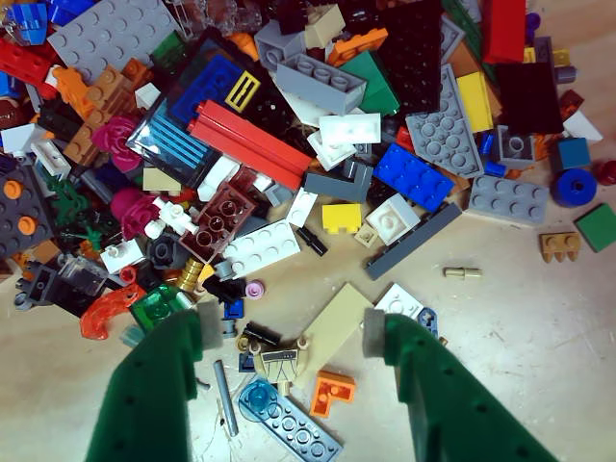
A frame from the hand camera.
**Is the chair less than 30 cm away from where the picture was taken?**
not in view

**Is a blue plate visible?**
yes

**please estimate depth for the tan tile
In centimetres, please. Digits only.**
23.4

